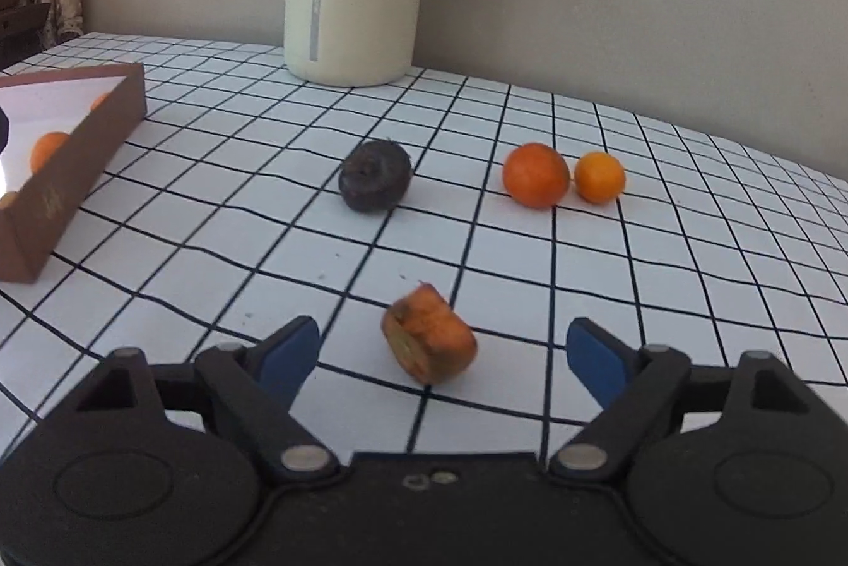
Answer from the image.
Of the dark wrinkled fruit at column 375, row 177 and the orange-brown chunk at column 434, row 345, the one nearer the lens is the orange-brown chunk.
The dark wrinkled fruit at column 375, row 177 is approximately 41 mm in width.
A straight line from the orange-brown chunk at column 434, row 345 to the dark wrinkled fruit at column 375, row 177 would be 123 mm long.
